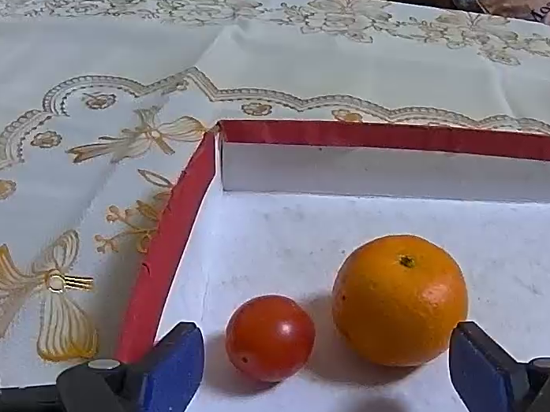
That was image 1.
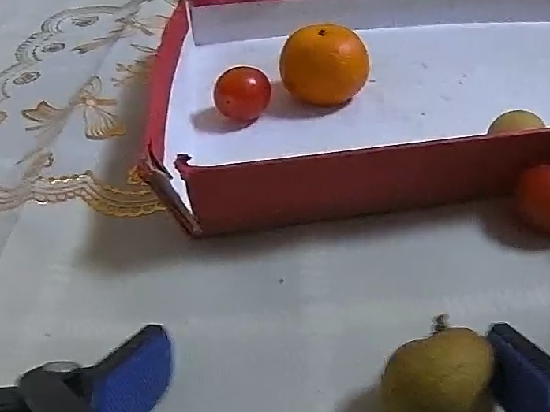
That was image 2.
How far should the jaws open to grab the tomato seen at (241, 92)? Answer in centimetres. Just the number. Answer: 2.7
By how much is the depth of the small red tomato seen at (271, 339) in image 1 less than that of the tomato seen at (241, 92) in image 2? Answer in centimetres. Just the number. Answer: 9.5
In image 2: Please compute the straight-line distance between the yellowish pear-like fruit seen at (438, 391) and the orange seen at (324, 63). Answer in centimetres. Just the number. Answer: 17.6
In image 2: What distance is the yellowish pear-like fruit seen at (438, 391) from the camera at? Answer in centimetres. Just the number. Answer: 13.0
